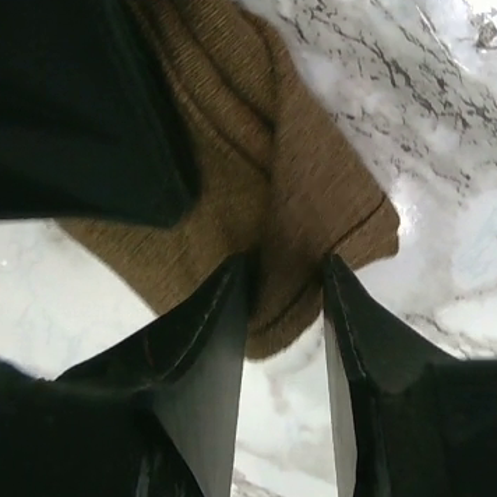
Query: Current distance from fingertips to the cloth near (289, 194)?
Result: 20 mm in a straight line.
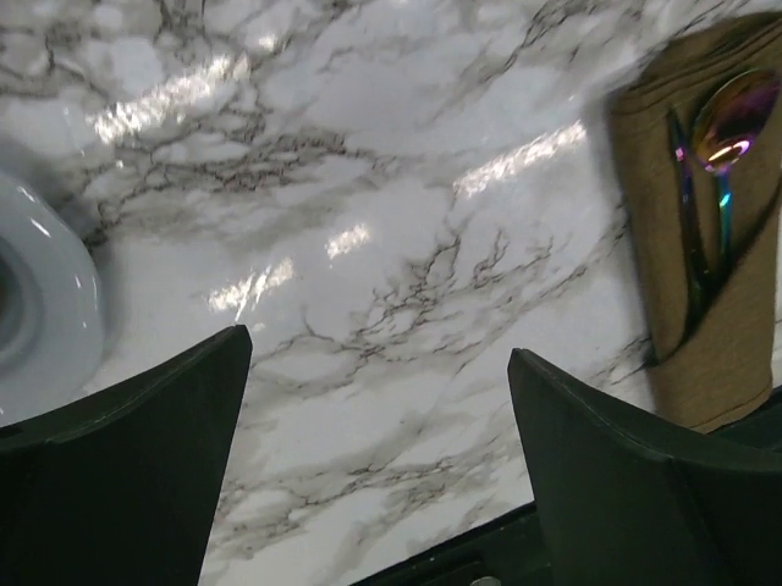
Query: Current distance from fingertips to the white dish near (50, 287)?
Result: 162 mm in a straight line.
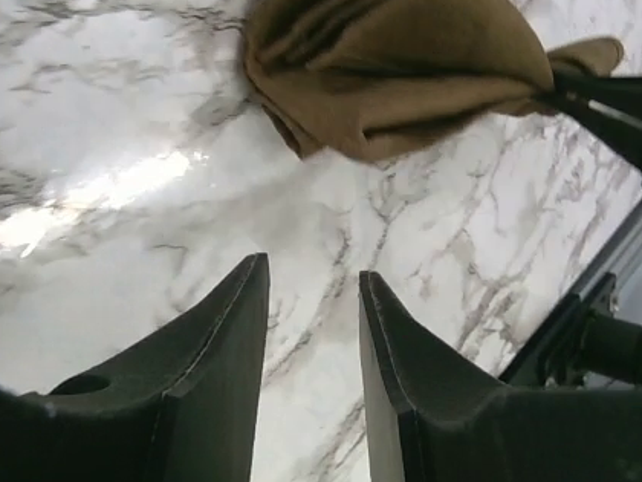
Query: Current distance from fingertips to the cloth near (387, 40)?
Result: 128 mm in a straight line.
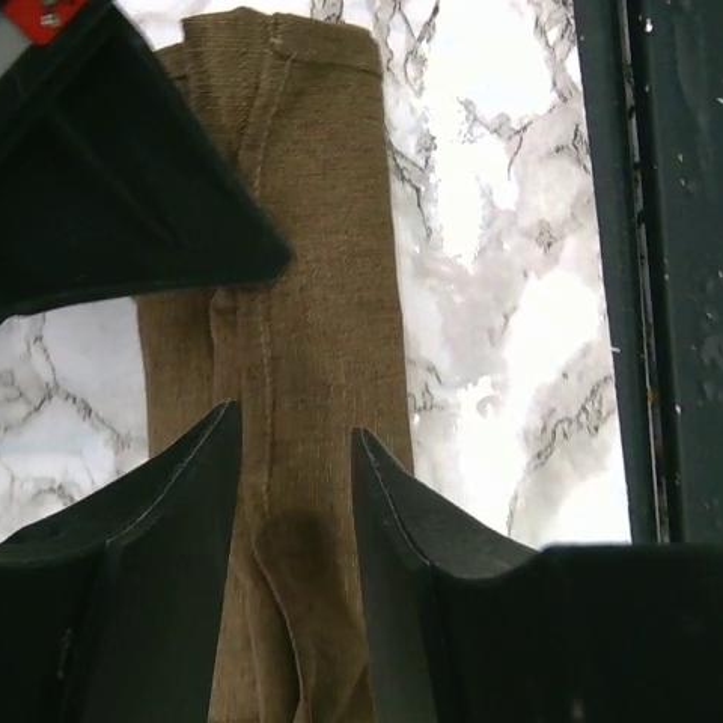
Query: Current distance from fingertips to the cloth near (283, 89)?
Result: 110 mm in a straight line.
